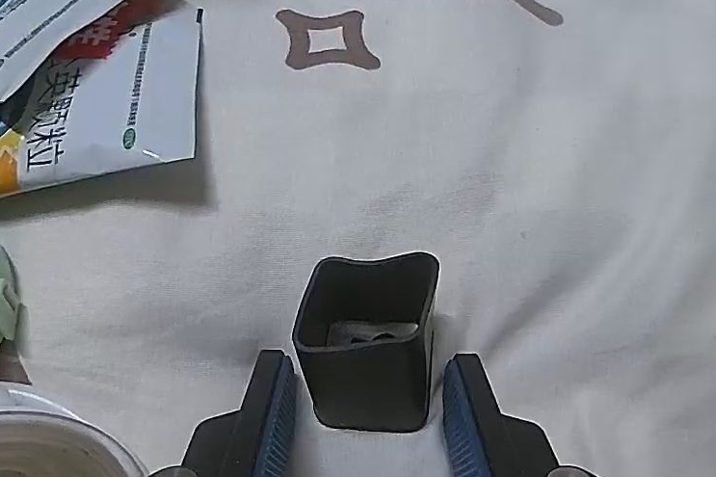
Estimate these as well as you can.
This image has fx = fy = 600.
the small black cup span across (inches)	1.0
